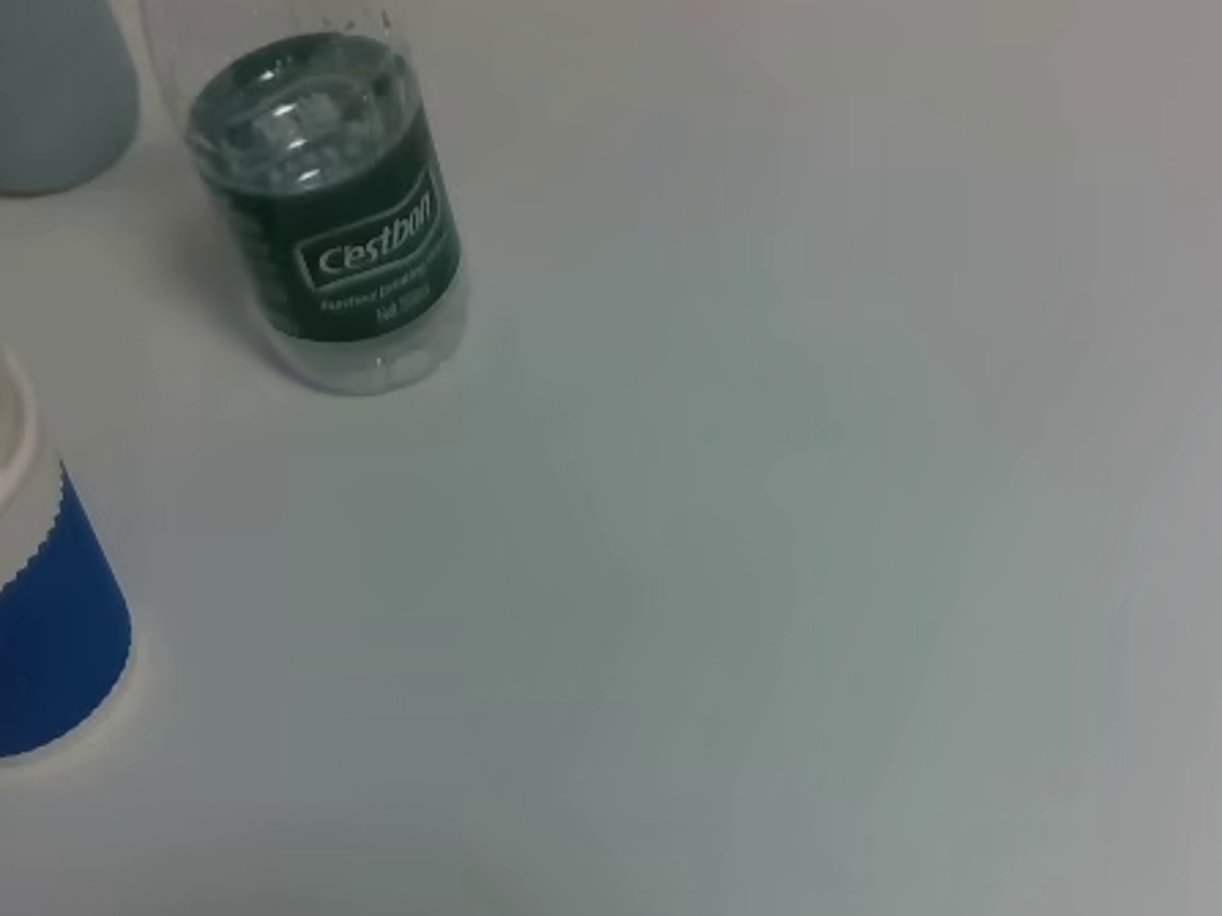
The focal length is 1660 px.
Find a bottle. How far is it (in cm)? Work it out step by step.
Pixel: (282, 58)
Edge pixels: (204, 180), (419, 99)
Span in pixels = √((419 − 204)² + (180 − 99)²) = 230 px
Actual span ≈ 5.3 cm
Depth = focal length × actual span ÷ span in pixels = 1660 × 5.3 ÷ 230 = 38.3 cm
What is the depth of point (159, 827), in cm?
36.5
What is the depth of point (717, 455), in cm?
42.3
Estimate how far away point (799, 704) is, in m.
0.377
